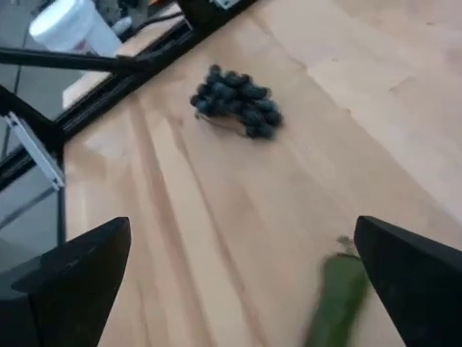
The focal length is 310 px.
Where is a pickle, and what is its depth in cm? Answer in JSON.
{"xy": [338, 295], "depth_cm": 23.7}
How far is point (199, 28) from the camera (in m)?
0.536
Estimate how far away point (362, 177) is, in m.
0.300
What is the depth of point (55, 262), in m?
0.070
